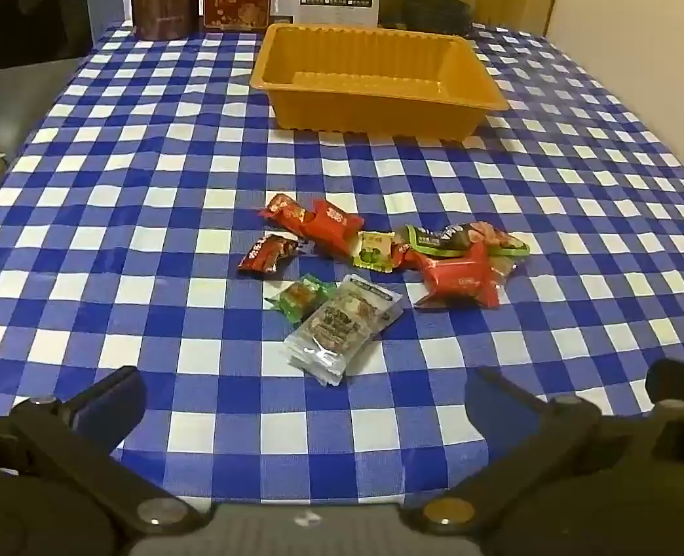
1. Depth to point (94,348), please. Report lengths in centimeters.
About 30 centimeters from the camera.
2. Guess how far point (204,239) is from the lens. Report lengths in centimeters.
It's about 39 centimeters away.
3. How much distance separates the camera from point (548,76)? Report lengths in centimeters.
73 centimeters.
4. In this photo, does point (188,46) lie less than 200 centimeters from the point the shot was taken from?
Yes
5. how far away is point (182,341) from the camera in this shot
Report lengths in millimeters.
Estimated at 321 millimeters.
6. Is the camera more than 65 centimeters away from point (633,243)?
No
